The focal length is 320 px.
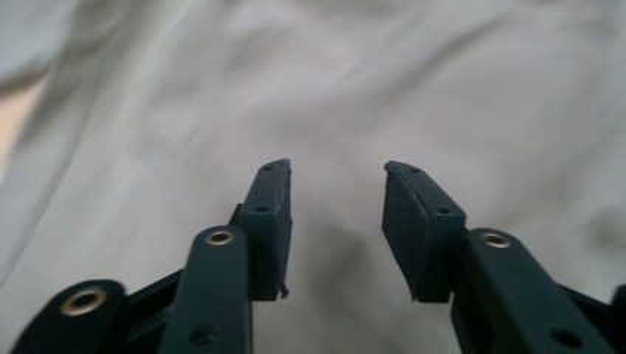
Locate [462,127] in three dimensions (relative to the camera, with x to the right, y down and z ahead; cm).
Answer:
(8.4, -2.7, 17.9)

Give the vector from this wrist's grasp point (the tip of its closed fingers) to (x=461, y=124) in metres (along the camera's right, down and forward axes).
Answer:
(0.075, -0.036, 0.067)

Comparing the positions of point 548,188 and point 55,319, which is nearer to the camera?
point 55,319

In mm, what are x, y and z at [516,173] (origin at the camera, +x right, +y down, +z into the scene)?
(105, -2, 164)

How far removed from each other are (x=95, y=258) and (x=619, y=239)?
0.812 ft

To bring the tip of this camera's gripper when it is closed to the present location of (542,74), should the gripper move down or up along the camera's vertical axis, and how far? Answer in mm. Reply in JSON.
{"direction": "up", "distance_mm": 68}

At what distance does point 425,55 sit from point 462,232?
15.5 cm

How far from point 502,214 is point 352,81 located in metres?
0.109

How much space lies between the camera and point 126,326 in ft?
0.190

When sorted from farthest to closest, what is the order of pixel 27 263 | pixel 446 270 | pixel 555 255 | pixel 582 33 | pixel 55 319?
pixel 582 33, pixel 27 263, pixel 555 255, pixel 446 270, pixel 55 319

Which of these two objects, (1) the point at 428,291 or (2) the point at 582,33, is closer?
(1) the point at 428,291

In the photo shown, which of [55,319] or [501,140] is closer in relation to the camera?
[55,319]

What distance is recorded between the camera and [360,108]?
0.189 metres

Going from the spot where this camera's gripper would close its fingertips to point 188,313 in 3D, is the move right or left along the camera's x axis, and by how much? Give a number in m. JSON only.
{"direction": "left", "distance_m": 0.029}

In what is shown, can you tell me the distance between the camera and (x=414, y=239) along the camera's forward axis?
8.3 centimetres

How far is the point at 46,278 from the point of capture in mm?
162

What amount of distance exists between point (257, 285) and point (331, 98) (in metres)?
0.136

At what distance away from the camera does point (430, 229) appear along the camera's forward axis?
7.4cm

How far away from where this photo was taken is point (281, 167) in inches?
4.14

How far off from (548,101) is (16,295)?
11.82 inches

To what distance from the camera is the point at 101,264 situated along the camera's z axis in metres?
0.161

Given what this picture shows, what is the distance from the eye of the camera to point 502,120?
0.584 ft

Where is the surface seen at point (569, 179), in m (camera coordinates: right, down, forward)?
(0.127, 0.001, 0.158)

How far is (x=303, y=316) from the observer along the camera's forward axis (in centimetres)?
14.8

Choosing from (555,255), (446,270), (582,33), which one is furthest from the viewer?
(582,33)

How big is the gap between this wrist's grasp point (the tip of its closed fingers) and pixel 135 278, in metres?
0.112

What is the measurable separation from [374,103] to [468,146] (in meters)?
0.057
